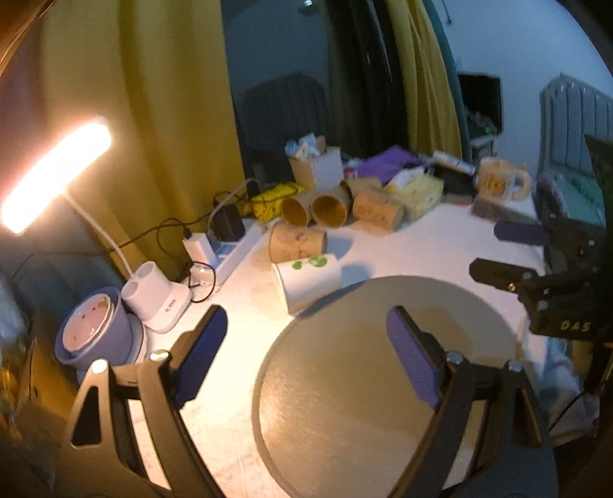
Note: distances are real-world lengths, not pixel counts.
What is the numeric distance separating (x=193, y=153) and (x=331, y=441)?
461 mm

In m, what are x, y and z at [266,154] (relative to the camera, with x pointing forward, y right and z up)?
(0.654, -0.116, 0.280)

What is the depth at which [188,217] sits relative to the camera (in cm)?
40.0

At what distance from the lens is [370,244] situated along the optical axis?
0.399m

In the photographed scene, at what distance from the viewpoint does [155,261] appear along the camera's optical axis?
1.217ft

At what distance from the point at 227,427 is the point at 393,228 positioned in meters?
0.390

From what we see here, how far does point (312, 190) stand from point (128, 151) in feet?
1.240

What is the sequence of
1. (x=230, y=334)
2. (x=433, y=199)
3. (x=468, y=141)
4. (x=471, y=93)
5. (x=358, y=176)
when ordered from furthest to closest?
(x=471, y=93), (x=468, y=141), (x=358, y=176), (x=433, y=199), (x=230, y=334)

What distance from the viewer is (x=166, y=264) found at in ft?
1.275

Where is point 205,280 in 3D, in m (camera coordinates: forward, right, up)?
(0.396, -0.181, -0.058)

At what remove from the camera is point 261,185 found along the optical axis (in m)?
0.535

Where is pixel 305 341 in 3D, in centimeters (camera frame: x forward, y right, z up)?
(26.7, 0.0, -11.2)

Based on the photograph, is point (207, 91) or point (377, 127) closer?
point (207, 91)

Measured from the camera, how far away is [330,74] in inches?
35.34

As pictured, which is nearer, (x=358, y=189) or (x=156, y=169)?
(x=156, y=169)

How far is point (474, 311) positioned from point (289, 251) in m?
0.282

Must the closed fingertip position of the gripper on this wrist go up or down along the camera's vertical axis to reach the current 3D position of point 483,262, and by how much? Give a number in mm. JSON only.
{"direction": "up", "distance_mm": 26}

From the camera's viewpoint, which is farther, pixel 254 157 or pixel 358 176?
pixel 254 157

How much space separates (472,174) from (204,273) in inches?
25.37

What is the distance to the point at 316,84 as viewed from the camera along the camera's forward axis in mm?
810

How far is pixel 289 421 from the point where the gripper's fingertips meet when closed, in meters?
0.149

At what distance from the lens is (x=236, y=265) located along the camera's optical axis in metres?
0.428

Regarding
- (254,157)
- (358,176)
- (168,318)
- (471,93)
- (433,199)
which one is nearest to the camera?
(168,318)

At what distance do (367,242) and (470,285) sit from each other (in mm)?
193

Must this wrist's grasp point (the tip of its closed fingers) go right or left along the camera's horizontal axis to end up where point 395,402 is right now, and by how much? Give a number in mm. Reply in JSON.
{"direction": "right", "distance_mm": 88}

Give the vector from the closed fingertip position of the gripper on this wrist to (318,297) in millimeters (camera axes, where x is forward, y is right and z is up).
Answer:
(170, 17, -28)

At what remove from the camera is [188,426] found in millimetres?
184
